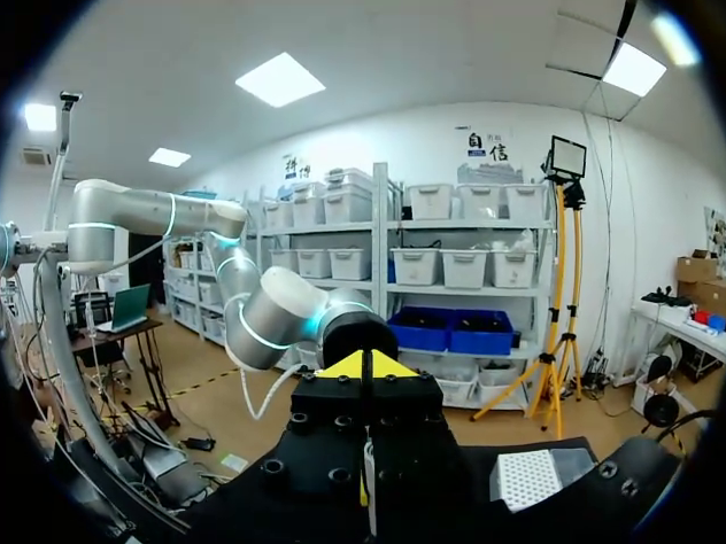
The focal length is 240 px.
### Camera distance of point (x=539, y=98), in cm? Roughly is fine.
It's 133 cm away.

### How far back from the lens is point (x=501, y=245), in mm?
Somewhere near 1255 mm.

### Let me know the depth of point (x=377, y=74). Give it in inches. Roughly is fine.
Roughly 59 in from the viewpoint.

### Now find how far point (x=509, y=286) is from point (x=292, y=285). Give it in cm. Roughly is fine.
They're about 135 cm apart.

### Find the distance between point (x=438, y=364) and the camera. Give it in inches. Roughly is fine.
That's 68 in.

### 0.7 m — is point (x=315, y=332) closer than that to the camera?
yes

